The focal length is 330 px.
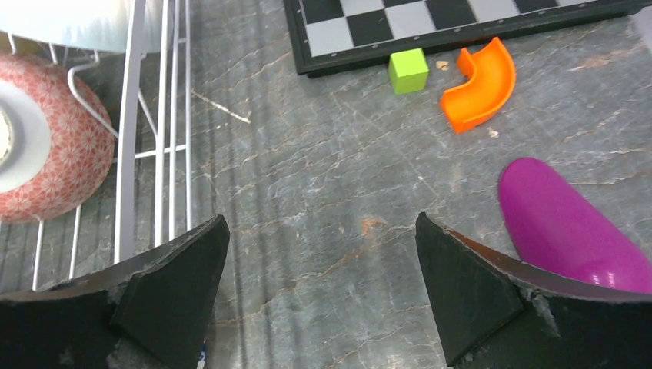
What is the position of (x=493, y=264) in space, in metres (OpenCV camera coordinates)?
(0.045, 0.021, 0.089)

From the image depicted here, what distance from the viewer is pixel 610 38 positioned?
286 mm

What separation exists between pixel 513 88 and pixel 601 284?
16.5 cm

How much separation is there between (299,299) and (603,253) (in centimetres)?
18.9

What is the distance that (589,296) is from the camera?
0.060 meters

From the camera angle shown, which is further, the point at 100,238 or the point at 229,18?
the point at 229,18

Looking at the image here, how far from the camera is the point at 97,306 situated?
0.211 ft

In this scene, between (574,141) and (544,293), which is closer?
(544,293)

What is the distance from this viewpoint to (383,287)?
23.1 centimetres

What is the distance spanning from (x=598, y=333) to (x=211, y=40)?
350 mm

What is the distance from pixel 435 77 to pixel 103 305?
0.287 meters

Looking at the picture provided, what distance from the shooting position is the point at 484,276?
86 millimetres

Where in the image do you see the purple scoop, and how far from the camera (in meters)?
(569, 223), 0.205 meters

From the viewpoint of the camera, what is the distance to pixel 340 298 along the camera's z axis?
0.231 metres

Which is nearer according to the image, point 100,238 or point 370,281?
point 370,281

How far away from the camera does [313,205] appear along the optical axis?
256 millimetres

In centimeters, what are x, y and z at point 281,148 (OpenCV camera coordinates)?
(-3.6, -3.0, 27.5)

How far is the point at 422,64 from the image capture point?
10.33 inches
